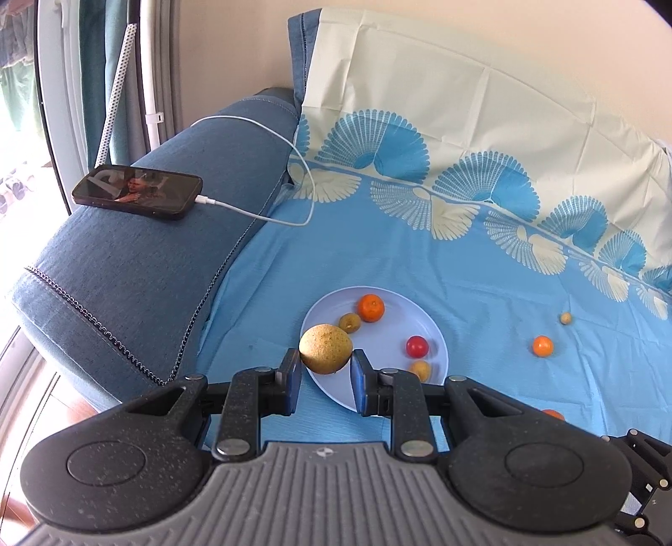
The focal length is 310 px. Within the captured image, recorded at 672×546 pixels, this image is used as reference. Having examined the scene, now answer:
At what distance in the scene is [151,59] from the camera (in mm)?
516

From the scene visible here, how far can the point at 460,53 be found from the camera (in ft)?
1.645

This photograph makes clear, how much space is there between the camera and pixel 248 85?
2.580 feet

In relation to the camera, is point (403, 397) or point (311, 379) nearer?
point (403, 397)

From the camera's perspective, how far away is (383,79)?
0.567 metres

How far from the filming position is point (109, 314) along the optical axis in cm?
22.3

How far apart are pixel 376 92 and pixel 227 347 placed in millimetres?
586

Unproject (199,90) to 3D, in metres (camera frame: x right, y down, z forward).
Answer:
(-0.411, -0.614, 0.808)

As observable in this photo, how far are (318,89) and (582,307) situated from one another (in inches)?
29.76

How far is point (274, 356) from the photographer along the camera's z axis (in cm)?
36.9

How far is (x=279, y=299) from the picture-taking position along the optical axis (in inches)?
17.23

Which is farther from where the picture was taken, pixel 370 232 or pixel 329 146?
pixel 329 146

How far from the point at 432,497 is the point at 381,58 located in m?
0.724

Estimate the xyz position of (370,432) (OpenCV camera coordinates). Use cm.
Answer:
(4.8, 17.0, 32.1)

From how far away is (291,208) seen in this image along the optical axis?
59.6 cm

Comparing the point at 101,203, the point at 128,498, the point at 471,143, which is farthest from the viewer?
the point at 471,143

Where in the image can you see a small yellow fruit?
[420, 371]

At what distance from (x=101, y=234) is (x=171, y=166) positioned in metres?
0.149
